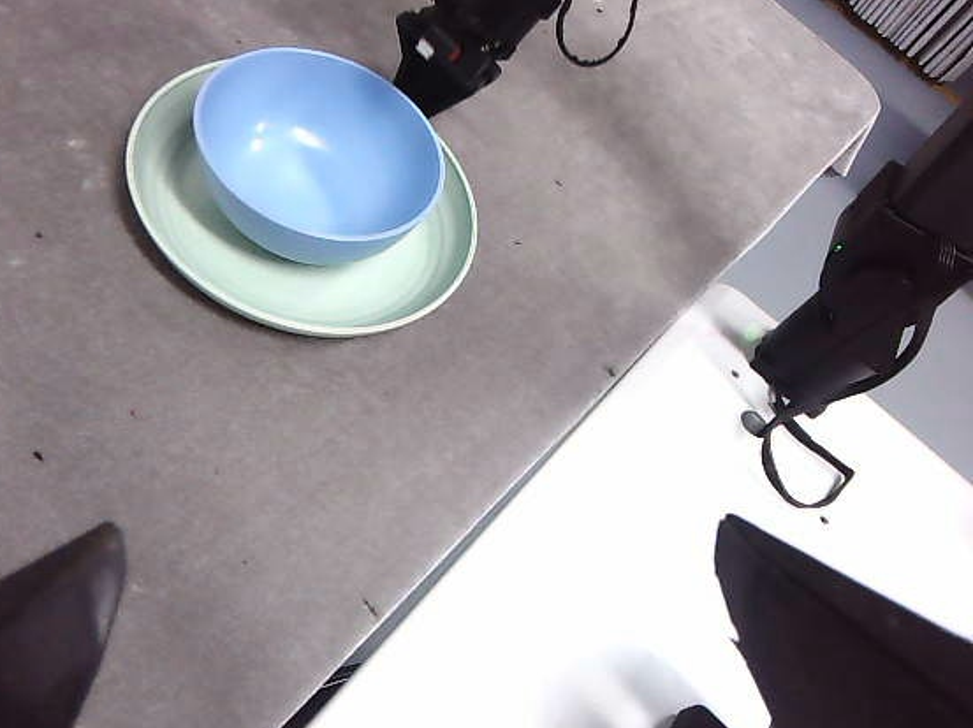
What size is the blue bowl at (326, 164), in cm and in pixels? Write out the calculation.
True span ≈ 13.2 cm
Opposite edges: (285, 48), (356, 260)
Apparent span = sqrt((356 - 285)^2 + (260 - 48)^2) = 224 px
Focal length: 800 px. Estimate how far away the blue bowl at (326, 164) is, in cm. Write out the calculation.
Depth = focal length * true span / apparent span = 800 * 13.2 / 224 = 47.1 cm
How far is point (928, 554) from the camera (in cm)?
50.3
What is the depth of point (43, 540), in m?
0.326
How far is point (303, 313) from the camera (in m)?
0.429
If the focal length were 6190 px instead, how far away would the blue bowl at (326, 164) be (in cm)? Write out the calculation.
Depth = focal length * true span / apparent span = 6190 * 13.2 / 224 = 364.8 cm
